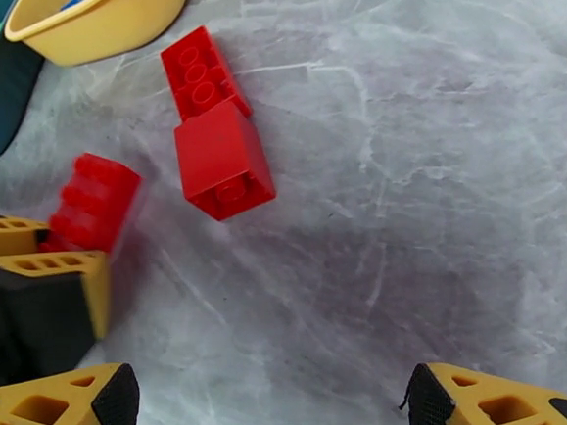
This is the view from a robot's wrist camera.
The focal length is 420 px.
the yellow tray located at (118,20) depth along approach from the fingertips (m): 0.205
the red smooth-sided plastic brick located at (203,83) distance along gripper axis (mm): 151
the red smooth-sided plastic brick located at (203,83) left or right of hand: left
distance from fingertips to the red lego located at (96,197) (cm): 13.2
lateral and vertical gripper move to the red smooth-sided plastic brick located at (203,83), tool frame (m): 0.036 left, then 0.035 up
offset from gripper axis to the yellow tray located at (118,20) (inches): 3.9 left, then 2.7 up
